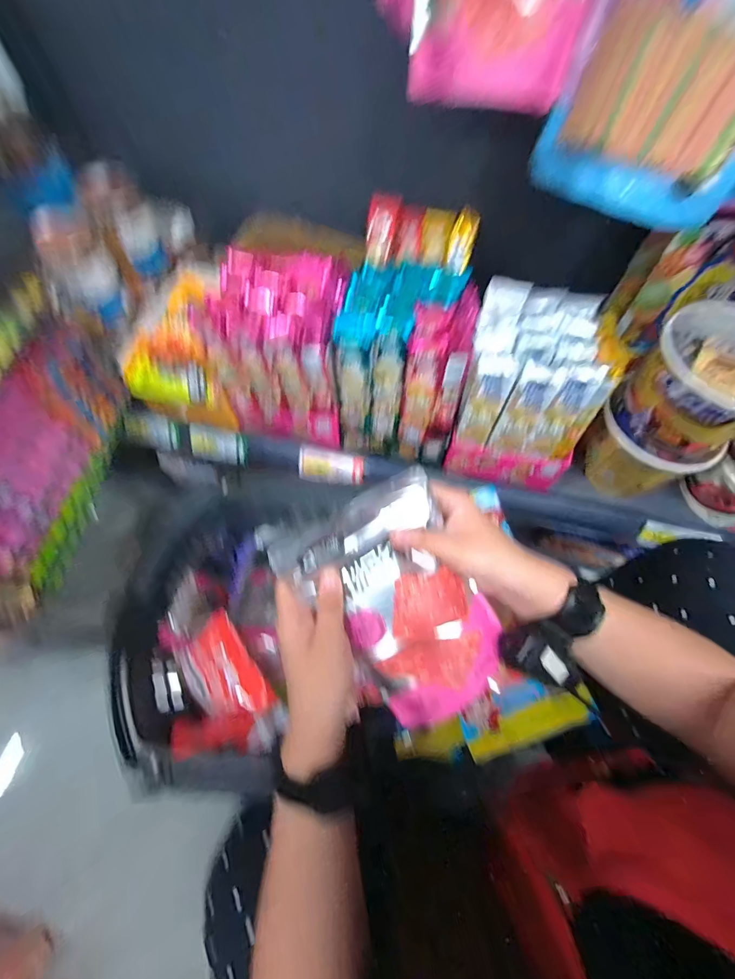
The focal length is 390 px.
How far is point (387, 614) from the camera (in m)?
0.30
